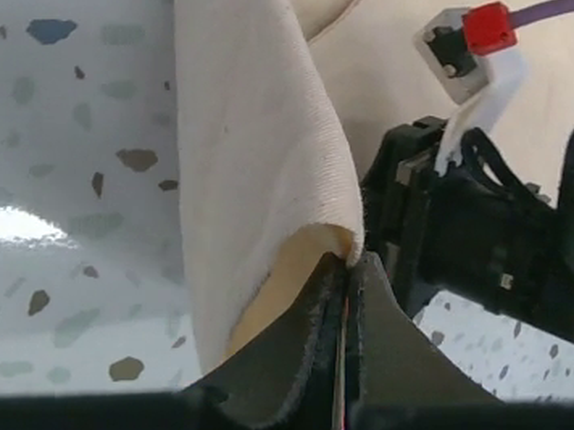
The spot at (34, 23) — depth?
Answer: 27.6 centimeters
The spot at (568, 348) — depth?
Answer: 68.3 centimeters
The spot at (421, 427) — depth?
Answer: 3.3 centimeters
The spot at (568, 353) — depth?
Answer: 68.6 centimeters
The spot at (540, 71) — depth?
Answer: 50.0 centimeters
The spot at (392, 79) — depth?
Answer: 40.3 centimeters
